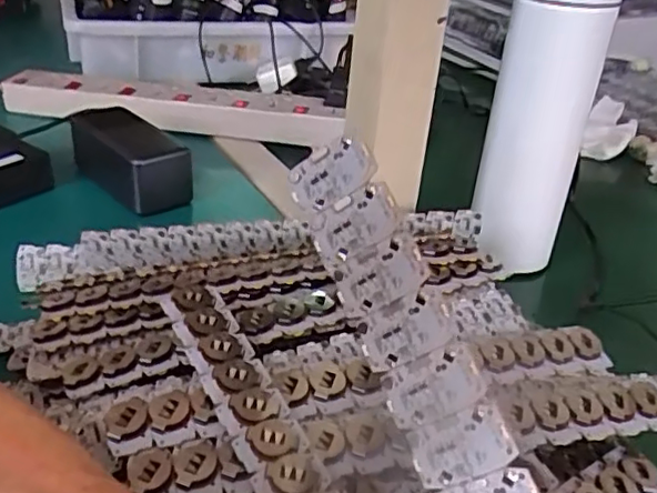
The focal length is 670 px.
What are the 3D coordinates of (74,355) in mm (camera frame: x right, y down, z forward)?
(-129, 56, 335)

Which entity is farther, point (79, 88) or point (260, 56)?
point (260, 56)

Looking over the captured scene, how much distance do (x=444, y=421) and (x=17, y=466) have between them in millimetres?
150

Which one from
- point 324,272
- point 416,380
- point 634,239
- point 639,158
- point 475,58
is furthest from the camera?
point 475,58

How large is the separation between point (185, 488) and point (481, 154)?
2.097 ft

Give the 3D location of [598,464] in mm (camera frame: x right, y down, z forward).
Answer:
(126, 102, 324)

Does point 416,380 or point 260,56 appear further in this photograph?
point 260,56

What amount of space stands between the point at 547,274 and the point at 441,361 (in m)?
0.36

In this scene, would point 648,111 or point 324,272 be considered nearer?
point 324,272

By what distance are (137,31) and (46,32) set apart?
54.4 cm

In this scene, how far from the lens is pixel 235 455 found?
27.3 cm

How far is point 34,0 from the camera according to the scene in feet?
3.94

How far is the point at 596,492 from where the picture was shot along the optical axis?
1.003ft

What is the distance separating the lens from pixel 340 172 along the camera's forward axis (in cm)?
21.5

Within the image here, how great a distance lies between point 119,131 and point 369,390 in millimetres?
367

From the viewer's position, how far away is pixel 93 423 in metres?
0.30

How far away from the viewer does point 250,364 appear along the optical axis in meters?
0.31

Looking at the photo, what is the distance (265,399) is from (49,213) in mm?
347

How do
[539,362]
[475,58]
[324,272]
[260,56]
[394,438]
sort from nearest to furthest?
[394,438] → [539,362] → [324,272] → [260,56] → [475,58]

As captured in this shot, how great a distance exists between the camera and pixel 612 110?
78.2 cm

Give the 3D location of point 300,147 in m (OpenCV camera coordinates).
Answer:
(-0.028, -0.098, 0.666)

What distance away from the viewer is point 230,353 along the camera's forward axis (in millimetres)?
309

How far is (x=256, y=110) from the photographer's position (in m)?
0.67
